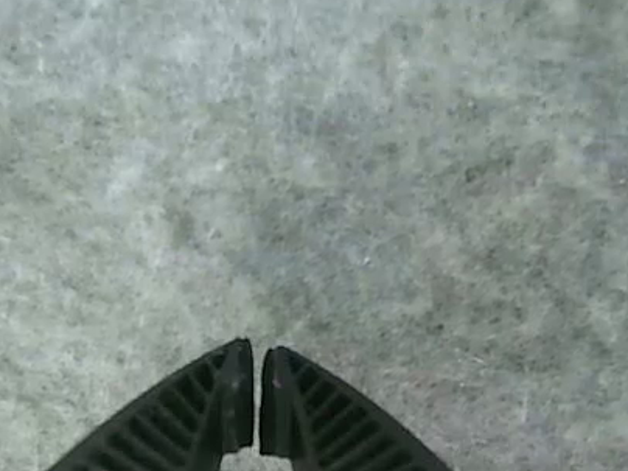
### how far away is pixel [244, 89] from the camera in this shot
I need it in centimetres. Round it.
12 cm

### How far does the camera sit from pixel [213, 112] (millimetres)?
124 mm

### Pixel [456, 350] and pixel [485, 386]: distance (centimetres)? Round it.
1 cm

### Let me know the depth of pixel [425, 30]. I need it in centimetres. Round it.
12 cm

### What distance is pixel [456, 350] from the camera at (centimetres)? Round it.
13 cm

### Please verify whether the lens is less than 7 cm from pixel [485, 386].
No

